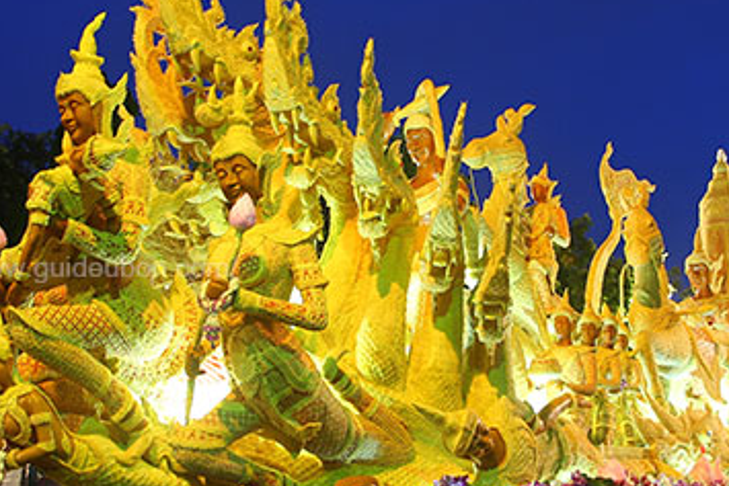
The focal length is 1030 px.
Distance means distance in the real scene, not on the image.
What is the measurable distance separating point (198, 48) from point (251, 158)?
2604 millimetres

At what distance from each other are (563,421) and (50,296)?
4238mm

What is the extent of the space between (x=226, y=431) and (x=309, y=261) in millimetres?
1181

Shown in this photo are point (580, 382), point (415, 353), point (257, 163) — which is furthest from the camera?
point (580, 382)

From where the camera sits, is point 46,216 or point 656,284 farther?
point 656,284

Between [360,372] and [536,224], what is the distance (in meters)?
3.23

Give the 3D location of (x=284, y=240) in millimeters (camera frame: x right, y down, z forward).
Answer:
(-454, -7, 6084)

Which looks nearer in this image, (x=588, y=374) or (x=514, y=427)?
(x=514, y=427)

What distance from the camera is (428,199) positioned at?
8908 millimetres

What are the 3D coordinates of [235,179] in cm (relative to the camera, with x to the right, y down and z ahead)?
(-79, -39, 660)

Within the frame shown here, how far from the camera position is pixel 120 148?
7.11 metres

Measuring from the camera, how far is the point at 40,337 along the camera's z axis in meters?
6.62

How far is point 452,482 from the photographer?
7182 millimetres

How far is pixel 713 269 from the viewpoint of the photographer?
14.0 meters

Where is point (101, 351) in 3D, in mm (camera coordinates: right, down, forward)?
(-1785, 755, 7281)

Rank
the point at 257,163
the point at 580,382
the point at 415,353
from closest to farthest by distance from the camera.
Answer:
the point at 257,163 < the point at 415,353 < the point at 580,382

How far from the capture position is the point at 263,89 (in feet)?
27.2

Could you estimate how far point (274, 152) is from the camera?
7884 millimetres

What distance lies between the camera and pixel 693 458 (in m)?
10.8

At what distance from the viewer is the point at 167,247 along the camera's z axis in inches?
342

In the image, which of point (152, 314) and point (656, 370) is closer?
point (152, 314)

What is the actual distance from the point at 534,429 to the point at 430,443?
95cm

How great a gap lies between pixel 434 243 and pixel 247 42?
245cm
